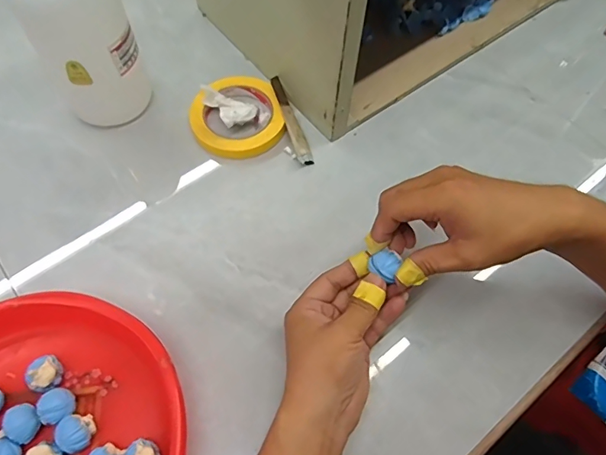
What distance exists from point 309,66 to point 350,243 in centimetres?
18.8

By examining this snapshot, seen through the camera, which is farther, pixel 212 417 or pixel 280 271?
pixel 280 271

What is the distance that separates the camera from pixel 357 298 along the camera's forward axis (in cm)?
37.2

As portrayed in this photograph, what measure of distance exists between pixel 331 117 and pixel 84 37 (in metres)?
0.255

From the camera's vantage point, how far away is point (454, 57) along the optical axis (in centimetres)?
58.0

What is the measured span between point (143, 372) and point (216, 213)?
17.1cm

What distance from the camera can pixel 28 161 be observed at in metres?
0.510

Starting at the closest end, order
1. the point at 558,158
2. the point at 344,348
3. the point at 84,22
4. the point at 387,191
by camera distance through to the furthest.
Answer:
1. the point at 344,348
2. the point at 387,191
3. the point at 84,22
4. the point at 558,158

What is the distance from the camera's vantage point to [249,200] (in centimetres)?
49.4

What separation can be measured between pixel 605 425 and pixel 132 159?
73.9cm

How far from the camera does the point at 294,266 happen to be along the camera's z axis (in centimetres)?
45.6

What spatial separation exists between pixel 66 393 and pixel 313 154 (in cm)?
32.9

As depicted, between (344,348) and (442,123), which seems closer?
(344,348)

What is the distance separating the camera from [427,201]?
33.9cm

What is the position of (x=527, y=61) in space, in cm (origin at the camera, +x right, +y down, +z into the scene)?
(28.6, -21.0, 58.4)

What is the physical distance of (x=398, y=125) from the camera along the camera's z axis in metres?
0.542

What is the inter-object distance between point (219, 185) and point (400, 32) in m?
0.309

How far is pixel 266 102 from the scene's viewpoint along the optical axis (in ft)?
1.776

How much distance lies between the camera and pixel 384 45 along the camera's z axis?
0.579m

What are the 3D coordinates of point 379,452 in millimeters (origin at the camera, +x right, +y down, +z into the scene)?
(63, 187, 381)

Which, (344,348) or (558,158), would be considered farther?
(558,158)

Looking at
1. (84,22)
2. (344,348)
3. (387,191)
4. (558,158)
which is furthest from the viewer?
(558,158)

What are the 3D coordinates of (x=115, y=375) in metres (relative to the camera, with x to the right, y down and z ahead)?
(-0.162, 0.128, 0.400)
